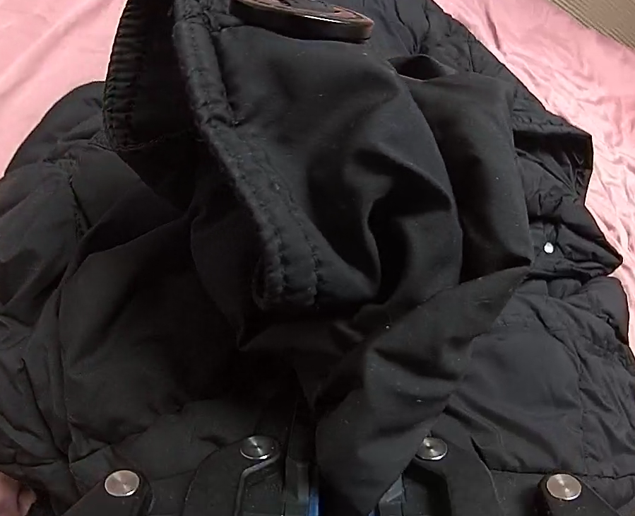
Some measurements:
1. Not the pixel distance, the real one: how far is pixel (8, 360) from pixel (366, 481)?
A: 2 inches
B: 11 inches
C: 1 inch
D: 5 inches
D
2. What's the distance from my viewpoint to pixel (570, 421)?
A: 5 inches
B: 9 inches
B
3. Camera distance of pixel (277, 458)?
3 inches
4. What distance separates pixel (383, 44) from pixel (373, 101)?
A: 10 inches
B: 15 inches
B
